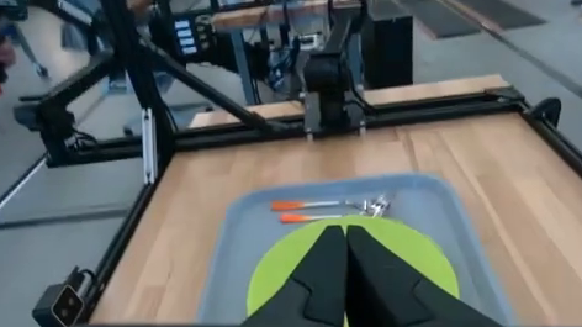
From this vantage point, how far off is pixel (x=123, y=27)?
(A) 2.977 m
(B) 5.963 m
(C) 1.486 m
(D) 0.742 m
(D) 0.742 m
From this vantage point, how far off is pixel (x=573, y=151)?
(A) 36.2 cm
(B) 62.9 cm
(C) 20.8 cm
(B) 62.9 cm
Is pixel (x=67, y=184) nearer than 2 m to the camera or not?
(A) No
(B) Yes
(A) No
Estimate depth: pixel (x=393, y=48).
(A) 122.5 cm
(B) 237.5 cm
(B) 237.5 cm
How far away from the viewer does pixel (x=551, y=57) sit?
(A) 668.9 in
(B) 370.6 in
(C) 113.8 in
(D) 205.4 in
(C) 113.8 in
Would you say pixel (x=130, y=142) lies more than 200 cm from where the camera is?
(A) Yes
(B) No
(B) No
